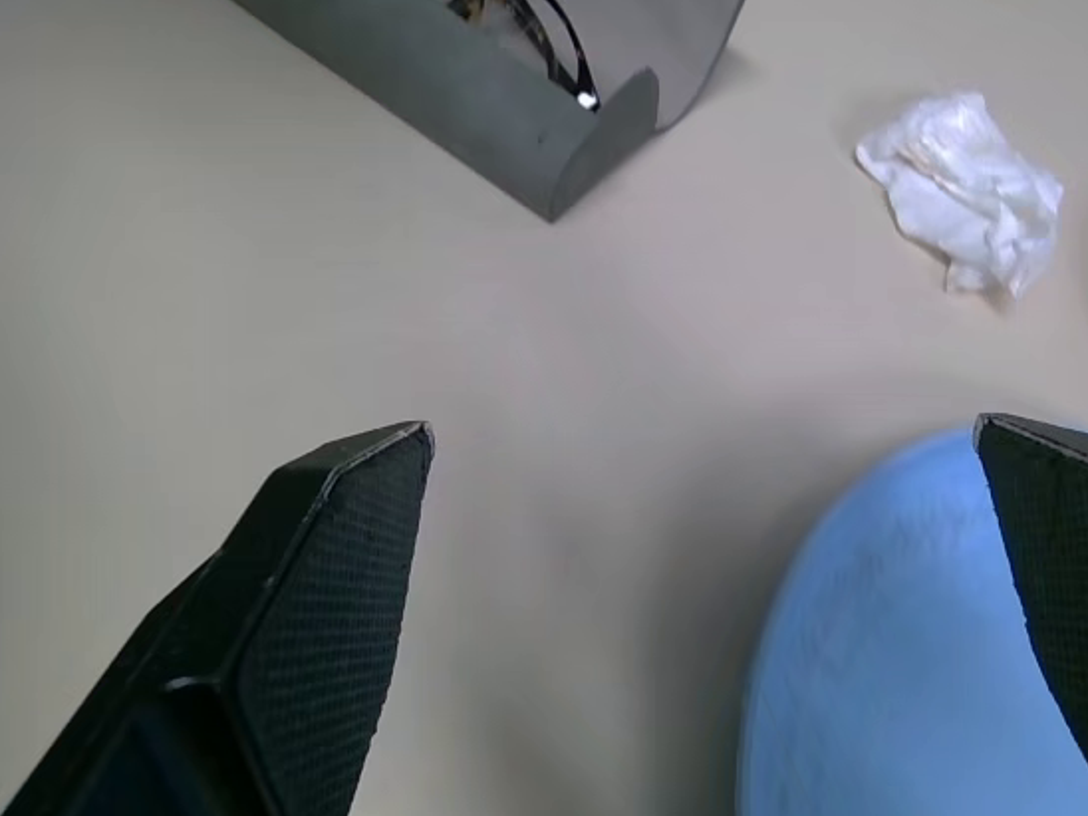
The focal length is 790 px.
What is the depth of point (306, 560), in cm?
6.6
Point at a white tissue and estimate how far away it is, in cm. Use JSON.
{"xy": [971, 199], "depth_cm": 28.4}
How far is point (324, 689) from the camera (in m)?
0.068
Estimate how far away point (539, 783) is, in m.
0.147
